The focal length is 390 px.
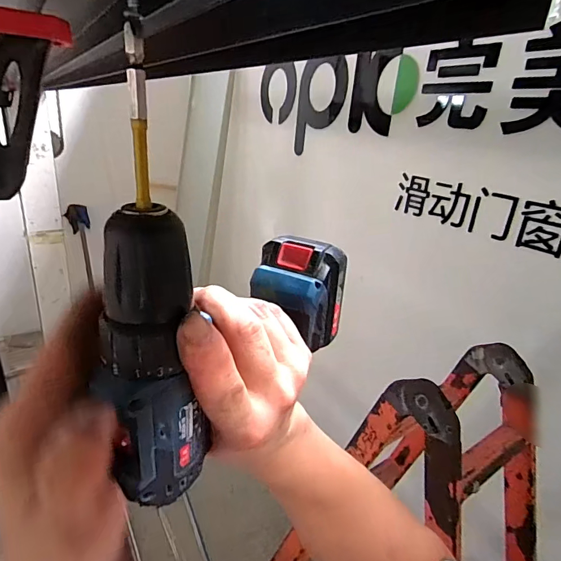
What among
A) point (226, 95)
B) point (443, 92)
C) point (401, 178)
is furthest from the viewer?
point (226, 95)

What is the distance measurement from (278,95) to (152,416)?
230.3 centimetres

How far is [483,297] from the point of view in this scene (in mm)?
1383

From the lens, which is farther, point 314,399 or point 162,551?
point 314,399

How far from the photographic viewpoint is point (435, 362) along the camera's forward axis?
5.342 feet

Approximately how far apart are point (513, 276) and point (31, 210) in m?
2.458

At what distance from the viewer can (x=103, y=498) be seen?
164mm

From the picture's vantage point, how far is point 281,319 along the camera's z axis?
270 millimetres

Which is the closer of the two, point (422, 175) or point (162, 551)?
point (422, 175)

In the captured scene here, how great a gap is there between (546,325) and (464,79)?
2.794 ft

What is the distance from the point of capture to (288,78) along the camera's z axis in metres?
2.090

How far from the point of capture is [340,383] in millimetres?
2070

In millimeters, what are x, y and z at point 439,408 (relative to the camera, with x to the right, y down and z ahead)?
(287, 231, 708)

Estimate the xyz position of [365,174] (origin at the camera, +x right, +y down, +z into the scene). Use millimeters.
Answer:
(380, -476, 1754)

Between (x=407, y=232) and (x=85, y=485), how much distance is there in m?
1.565

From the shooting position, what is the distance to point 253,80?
7.722 ft

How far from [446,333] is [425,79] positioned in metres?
0.967

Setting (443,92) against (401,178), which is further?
(401,178)

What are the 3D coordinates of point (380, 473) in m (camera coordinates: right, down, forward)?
(0.318, 0.614, 1.244)

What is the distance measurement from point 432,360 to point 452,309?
0.867 feet

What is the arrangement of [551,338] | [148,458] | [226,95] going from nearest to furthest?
[148,458] → [551,338] → [226,95]

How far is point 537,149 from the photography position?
1.138 m

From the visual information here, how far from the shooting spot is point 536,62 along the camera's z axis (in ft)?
3.752
